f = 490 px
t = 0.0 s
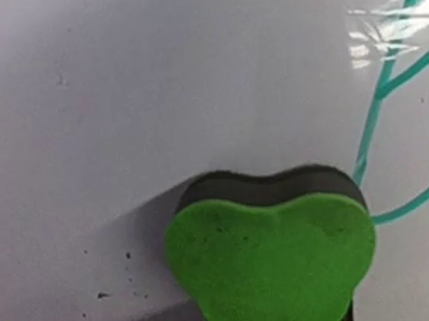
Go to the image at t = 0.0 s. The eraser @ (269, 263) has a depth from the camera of 84 millimeters.
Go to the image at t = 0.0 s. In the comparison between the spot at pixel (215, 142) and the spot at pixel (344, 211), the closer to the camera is the spot at pixel (344, 211).
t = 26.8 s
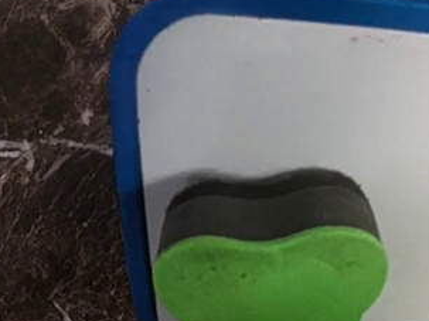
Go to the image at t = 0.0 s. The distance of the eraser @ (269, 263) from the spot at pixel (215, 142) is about 32 millimeters.
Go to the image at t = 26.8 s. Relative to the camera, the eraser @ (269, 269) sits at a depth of 75 millimeters.
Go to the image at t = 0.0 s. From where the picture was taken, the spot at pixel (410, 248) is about 103 millimeters away.
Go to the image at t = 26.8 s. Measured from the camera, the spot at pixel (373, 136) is 81 millimeters away.
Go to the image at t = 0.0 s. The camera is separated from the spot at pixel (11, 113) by 113 millimeters.
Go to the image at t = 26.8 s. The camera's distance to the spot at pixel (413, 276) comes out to 92 millimeters.
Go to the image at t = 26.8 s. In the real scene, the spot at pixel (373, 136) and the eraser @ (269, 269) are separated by 29 millimeters, point to point.
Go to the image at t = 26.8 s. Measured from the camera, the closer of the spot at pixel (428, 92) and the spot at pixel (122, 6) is the spot at pixel (428, 92).
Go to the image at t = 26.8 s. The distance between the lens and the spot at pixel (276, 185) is 88 millimeters.
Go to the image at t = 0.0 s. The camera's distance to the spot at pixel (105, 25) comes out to 104 millimeters.
